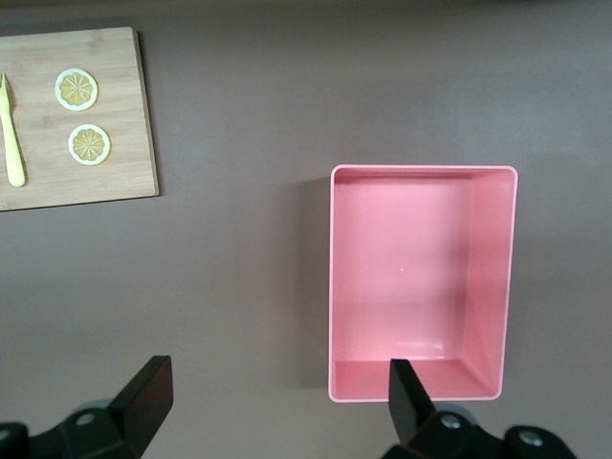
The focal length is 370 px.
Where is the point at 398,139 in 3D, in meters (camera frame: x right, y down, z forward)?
(0.137, -0.140, 0.562)

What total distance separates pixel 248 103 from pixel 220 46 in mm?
91

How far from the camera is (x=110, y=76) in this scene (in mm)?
526

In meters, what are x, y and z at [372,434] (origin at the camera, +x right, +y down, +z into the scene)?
(0.108, 0.343, 0.618)

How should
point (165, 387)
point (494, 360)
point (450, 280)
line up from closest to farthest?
point (165, 387)
point (494, 360)
point (450, 280)

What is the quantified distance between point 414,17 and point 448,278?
15.75 inches

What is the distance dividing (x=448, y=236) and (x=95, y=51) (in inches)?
23.29

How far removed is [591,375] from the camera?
614 millimetres

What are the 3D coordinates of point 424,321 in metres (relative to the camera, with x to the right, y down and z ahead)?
(0.187, 0.147, 0.597)

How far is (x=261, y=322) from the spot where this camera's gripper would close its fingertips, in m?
0.441

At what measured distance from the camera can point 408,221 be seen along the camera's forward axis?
577 mm

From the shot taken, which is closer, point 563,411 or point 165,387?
point 165,387

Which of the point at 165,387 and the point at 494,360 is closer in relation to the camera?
the point at 165,387

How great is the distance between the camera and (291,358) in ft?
1.965

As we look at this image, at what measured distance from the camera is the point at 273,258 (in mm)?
579

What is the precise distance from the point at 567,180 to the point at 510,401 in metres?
0.374

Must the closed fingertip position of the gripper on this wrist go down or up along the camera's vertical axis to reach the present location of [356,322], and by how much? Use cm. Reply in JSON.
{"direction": "down", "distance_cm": 8.8}

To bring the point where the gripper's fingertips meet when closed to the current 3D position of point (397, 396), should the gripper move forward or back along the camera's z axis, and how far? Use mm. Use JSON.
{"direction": "back", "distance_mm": 29}

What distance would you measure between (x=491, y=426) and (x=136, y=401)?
0.682 m

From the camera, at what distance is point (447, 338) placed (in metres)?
0.601

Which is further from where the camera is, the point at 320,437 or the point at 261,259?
the point at 320,437

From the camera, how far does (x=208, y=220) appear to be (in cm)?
57.0

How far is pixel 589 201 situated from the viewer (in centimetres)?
57.9

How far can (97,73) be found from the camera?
525 millimetres

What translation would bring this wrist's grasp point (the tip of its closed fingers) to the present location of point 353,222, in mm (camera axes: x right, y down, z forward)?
(80, -73, 411)

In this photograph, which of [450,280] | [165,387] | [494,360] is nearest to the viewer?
[165,387]

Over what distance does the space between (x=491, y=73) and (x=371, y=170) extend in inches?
10.00
